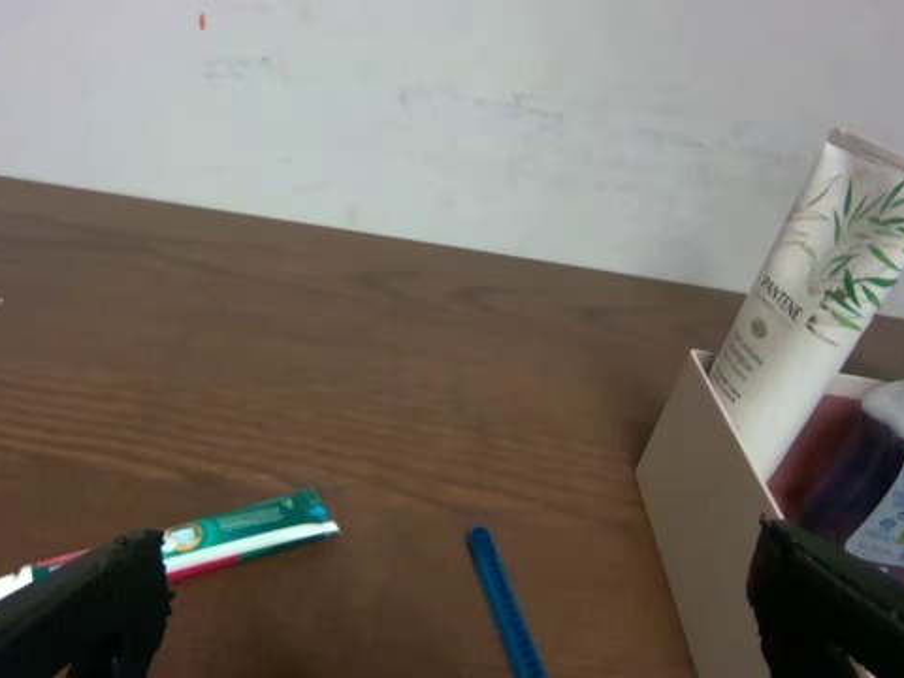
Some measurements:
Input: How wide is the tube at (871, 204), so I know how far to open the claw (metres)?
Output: 0.048 metres
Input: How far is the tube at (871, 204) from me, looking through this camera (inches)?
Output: 9.3 inches
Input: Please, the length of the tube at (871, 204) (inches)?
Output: 4.9 inches
